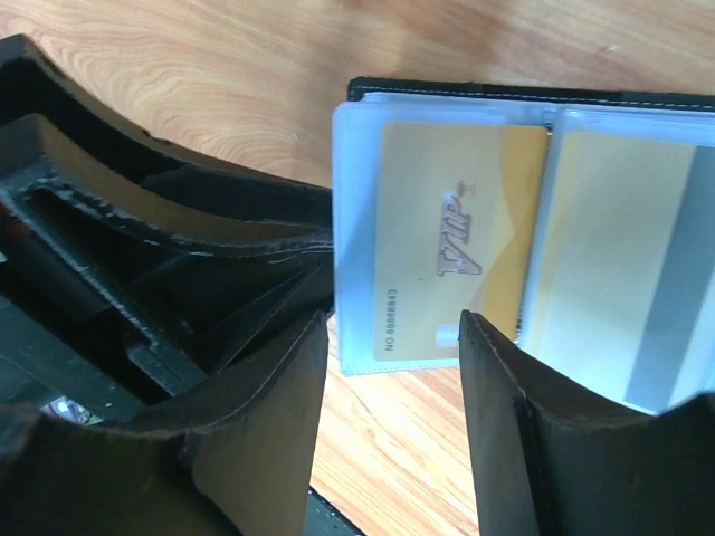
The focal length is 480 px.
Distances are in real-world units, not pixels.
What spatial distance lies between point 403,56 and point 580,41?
0.061 metres

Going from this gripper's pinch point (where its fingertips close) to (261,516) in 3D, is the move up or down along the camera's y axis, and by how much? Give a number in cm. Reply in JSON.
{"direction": "down", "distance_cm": 2.4}

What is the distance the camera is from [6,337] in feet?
0.327

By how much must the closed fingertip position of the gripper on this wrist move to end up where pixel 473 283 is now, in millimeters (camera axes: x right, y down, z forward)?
(35, -12, 15)

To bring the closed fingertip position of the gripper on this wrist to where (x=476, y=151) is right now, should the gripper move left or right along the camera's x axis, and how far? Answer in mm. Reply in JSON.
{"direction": "right", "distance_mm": 32}

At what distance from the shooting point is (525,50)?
148 millimetres

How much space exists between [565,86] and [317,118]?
0.333 feet

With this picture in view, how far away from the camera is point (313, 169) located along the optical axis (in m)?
0.215

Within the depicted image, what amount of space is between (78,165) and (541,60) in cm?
13.1

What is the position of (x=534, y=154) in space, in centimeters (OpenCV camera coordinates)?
(5.6, -3.6, 14.7)

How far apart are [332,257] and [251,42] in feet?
0.379

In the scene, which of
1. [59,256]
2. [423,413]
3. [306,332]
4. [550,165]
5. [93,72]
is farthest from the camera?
[93,72]

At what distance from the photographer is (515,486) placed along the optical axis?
0.249 feet

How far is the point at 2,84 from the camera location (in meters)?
0.121

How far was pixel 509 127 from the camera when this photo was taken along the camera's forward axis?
0.144 meters

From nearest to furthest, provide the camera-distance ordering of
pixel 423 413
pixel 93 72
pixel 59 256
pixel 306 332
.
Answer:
pixel 59 256, pixel 306 332, pixel 423 413, pixel 93 72

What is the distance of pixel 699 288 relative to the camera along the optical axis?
131 millimetres

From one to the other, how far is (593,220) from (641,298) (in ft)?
0.093

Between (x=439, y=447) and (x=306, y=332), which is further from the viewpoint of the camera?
(x=439, y=447)

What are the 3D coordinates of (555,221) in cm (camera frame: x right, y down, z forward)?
(6.4, -1.5, 14.9)

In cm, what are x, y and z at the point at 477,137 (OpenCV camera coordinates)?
(3.7, -4.0, 14.4)

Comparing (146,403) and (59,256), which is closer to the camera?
(59,256)

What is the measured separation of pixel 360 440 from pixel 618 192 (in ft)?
0.598

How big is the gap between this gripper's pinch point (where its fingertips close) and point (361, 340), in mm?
21

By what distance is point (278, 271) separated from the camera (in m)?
0.150

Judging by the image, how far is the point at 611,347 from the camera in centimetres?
15.1

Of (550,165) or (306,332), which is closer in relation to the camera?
(306,332)
